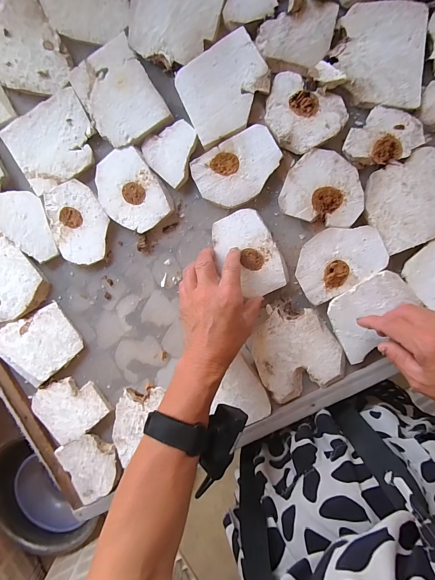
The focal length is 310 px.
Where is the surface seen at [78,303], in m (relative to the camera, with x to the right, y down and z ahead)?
(-0.205, 0.020, 0.452)

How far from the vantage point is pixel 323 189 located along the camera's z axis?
14.08 inches

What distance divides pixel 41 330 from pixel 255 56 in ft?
1.448

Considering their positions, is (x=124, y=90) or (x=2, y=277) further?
(x=2, y=277)

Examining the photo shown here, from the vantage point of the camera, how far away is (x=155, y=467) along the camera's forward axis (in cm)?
27.3

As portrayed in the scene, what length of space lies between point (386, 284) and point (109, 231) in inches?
13.98

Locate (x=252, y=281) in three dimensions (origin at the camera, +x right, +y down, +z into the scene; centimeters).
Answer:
(4.5, -1.0, 39.2)

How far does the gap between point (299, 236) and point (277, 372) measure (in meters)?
0.175

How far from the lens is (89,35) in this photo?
1.225ft

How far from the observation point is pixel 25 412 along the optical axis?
1.465ft

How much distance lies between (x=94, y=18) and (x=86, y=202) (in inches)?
8.54

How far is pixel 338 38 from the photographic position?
13.95 inches

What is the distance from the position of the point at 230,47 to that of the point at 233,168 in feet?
0.433

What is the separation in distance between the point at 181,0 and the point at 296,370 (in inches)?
18.13

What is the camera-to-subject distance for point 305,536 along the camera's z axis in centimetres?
29.6

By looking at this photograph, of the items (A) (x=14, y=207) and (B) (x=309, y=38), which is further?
(A) (x=14, y=207)

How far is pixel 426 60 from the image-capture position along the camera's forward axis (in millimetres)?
347

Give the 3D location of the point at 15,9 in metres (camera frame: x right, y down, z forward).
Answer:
(-0.248, -0.344, 0.376)

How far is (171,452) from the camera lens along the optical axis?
0.281 m

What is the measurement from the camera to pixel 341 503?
0.973ft

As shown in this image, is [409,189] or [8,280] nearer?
[409,189]
